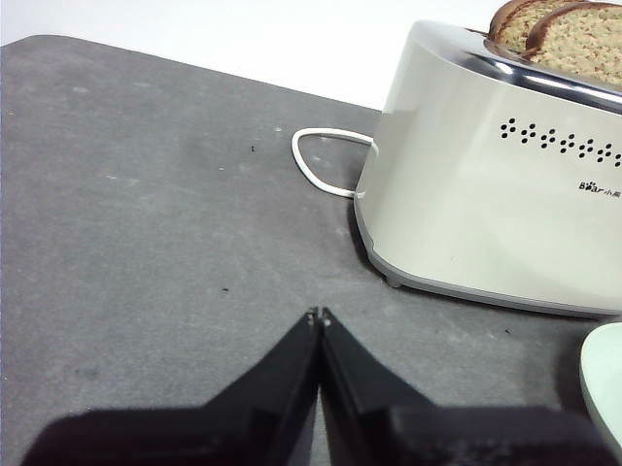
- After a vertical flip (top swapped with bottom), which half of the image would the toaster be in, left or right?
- right
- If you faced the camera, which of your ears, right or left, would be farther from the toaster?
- right
